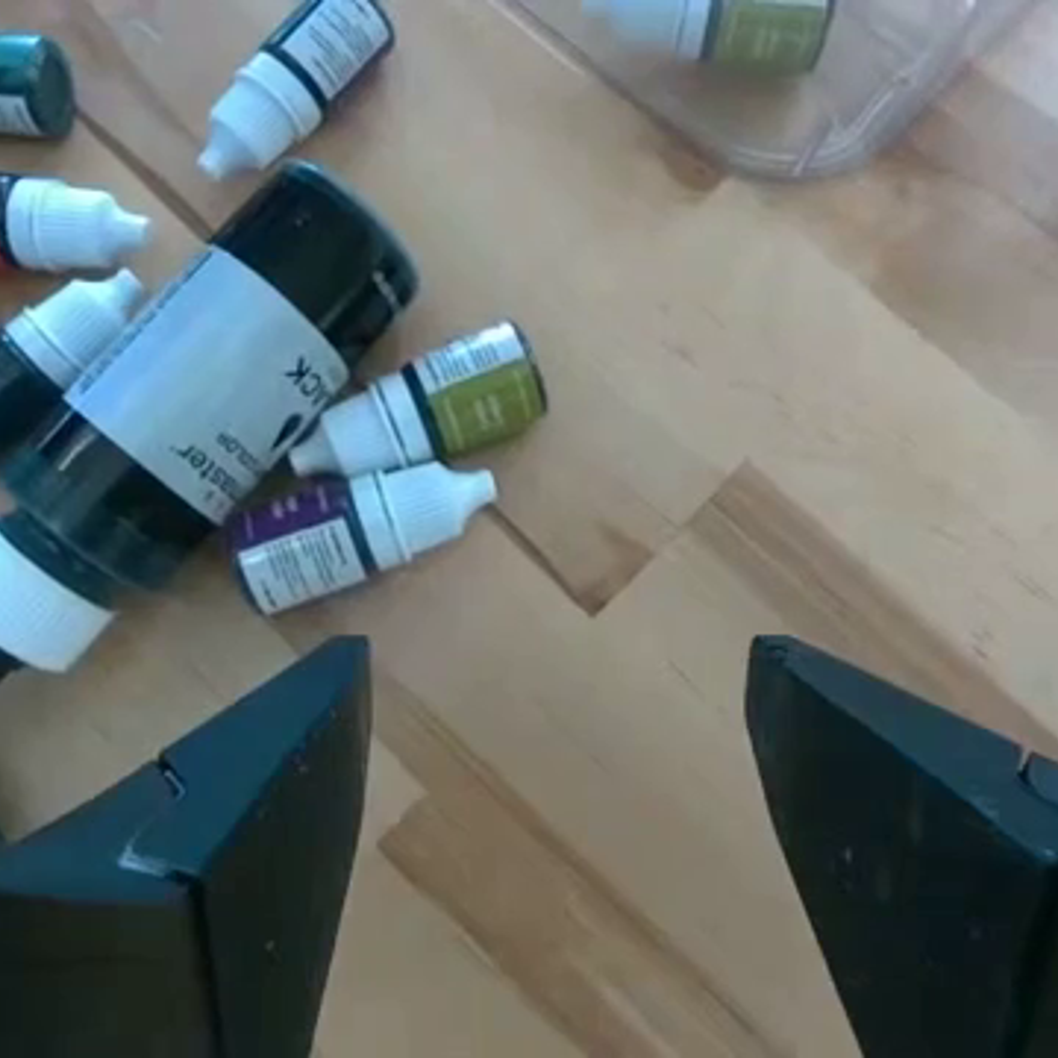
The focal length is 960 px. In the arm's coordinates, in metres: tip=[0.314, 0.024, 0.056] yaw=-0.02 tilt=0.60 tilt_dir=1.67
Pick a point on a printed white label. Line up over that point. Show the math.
Printed white label: pixel (327, 57)
Spot straight below the gripper: (579, 717)
Gap right in the image: about -0.048 m
Gap up in the image: about 0.128 m
Image right, in the arm's axes = (cos(yaw), sin(yaw)) = (cos(-0.02), sin(-0.02)) = (1.000, -0.020)
Image up, in the arm's axes = (-sin(yaw), cos(yaw)) = (0.020, 1.000)
Move = gap right * image right + gap up * image up = -0.048 * (1.000, -0.020) + 0.128 * (0.020, 1.000) = (-0.045, 0.129) m
Target = tip + move = (0.314, 0.024) + (-0.045, 0.129) = (0.269, 0.153) m
Length of the move = sqrt((-0.045)^2 + 0.129^2) = 0.137 m
Lined up before the move (within 0.02 m)? 0.137 >= 0.02, so no
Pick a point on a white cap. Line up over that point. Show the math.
White cap: pixel (33, 618)
Spot straight below the gripper: (579, 717)
Gap right in the image: about -0.088 m
Gap up in the image: about 0.014 m
Image right, in the arm's axes = (cos(yaw), sin(yaw)) = (cos(-0.02), sin(-0.02)) = (1.000, -0.020)
Image up, in the arm's axes = (-sin(yaw), cos(yaw)) = (0.020, 1.000)
Move = gap right * image right + gap up * image up = -0.088 * (1.000, -0.020) + 0.014 * (0.020, 1.000) = (-0.088, 0.016) m
Target = tip + move = (0.314, 0.024) + (-0.088, 0.016) = (0.226, 0.040) m
Length of the move = sqrt((-0.088)^2 + 0.016^2) = 0.089 m
Lined up before the move (within 0.02 m)? 0.089 >= 0.02, so no
